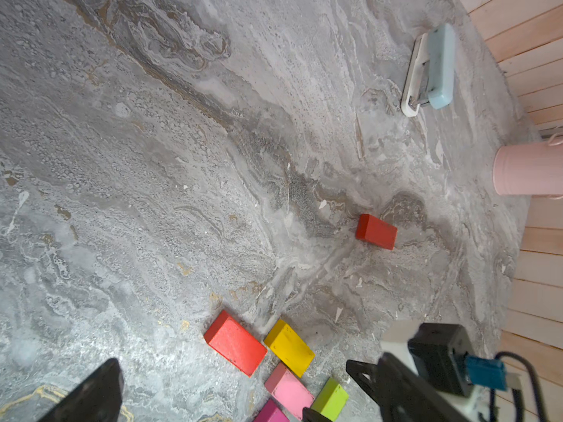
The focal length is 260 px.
> Before grasping the lime green rectangular brick at (331, 400), what lateral and vertical alignment move is needed?
A: 9.6 cm right; 22.5 cm up B: 9.6 cm left; 22.5 cm down C: 9.6 cm left; 22.5 cm up D: 9.6 cm right; 22.5 cm down
D
> To line the hand up with the light pink block at (283, 384), how far left or right, and how far up or down?
A: 3.5 cm left; 17.7 cm up B: 3.5 cm left; 17.7 cm down C: 3.5 cm right; 17.7 cm up D: 3.5 cm right; 17.7 cm down
D
> The distance from the gripper fingertips to the yellow block at (283, 340) is what?
A: 31.8 cm B: 94.9 cm C: 18.5 cm D: 55.0 cm
C
> Q: lateral offset of the red brick at (229, 338) from the end effector's fingertips.
1.8 cm left
> After a 20 cm push forward along its pointing axis, is the end effector still shy of the lime green rectangular brick at (331, 400)?
A: Yes B: No
B
